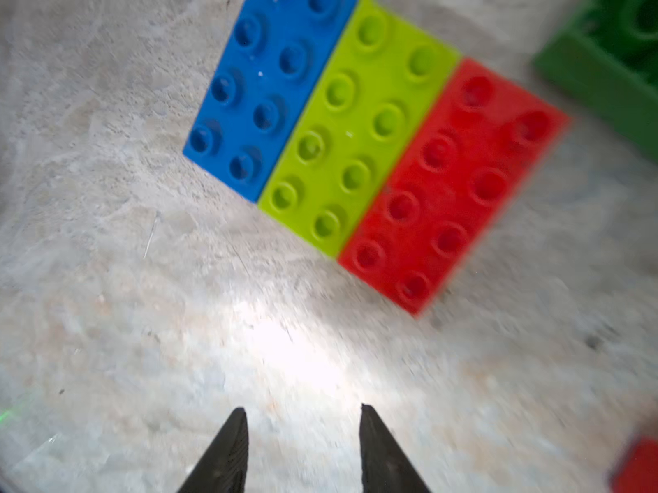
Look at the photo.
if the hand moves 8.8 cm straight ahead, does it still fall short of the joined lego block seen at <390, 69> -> no
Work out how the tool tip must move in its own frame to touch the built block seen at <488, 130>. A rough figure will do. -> 0.05 m to the right / 0.08 m up / 0.03 m forward
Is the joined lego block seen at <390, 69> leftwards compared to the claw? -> no
